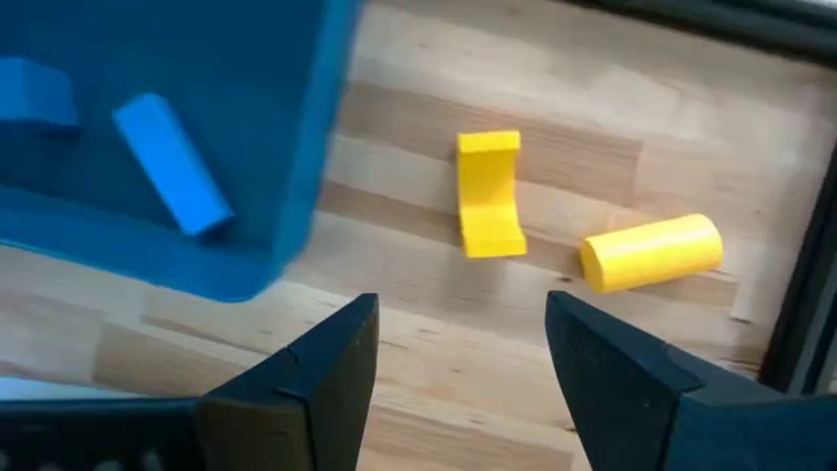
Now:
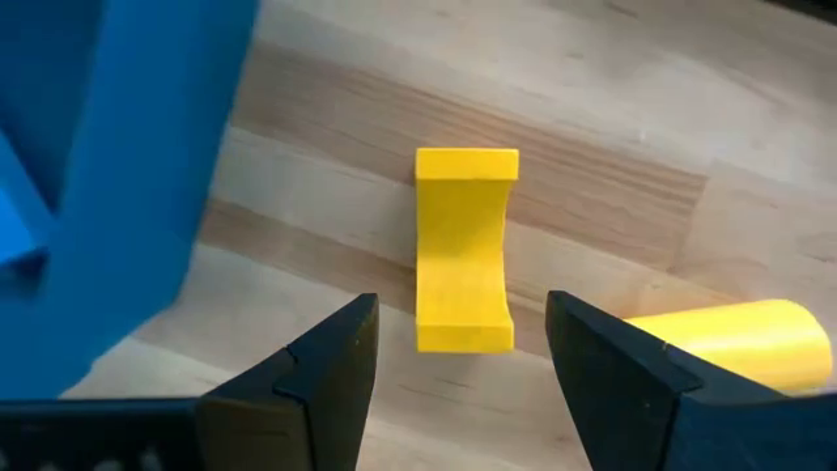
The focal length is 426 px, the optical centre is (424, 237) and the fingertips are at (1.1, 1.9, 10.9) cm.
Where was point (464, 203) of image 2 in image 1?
[488, 168]
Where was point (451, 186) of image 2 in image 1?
[480, 157]
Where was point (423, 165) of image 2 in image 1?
[464, 144]
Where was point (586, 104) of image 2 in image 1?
[561, 102]
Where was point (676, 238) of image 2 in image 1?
[627, 183]
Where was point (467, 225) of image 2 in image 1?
[492, 182]
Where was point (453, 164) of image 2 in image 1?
[482, 142]
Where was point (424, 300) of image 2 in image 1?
[467, 228]
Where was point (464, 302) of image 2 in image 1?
[493, 228]
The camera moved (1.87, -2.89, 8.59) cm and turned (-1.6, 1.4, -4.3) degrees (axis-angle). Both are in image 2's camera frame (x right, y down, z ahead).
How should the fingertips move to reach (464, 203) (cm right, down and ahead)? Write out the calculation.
Match in image 1: (488, 168)
Lens distortion: small
Corrected for the turn = (488, 168) rotated by (1.6, -1.4, 4.3) degrees = (483, 161)
Shift in y = 161 − 203 = -42 px
Pixels from centre = 161 − 237 = -76 px
Depth = (focal length × move down − pixels from centre × move ahead) / shift = (426 × (-2.89) − (-76) × 8.59) / (-42) = (-1231.14 − (-652.84)) / (-42) = -578.3 / (-42) = 13.8 cm
Right of the camera = (x − centre x) × depth / focal length = (464 − 424) × 13.8 / 426 = 1.3 cm
Down from the camera = (y − centre y) × depth / focal length = (203 − 237) × 13.8 / 426 = -1.1 cm
Offset = (right, down, depth) − fingertips = (1.3, -1.1, 13.8) − (1.1, 1.9, 10.9) = (0.2, -3.0, 2.9) cm
Between the fingers? no
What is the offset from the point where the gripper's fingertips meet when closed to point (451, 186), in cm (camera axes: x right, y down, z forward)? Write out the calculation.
Match in image 1: (480, 157)
Lens distortion: small
Corrected for the turn = (480, 157) rotated by (1.6, -1.4, 4.3) degrees = (476, 149)
Shift in y = 149 − 186 = -37 px
Pixels from centre = 149 − 237 = -88 px
Depth = (focal length × move down − pixels from centre × move ahead) / shift = (426 × (-2.89) − (-88) × 8.59) / (-37) = (-1231.14 − (-755.92)) / (-37) = -475.22 / (-37) = 12.8 cm
Right of the camera = (x − centre x) × depth / focal length = (451 − 424) × 12.8 / 426 = 0.8 cm
Down from the camera = (y − centre y) × depth / focal length = (186 − 237) × 12.8 / 426 = -1.5 cm
Offset = (right, down, depth) − fingertips = (0.8, -1.5, 12.8) − (1.1, 1.9, 10.9) = (-0.3, -3.4, 1.9) cm
Between the fingers? no
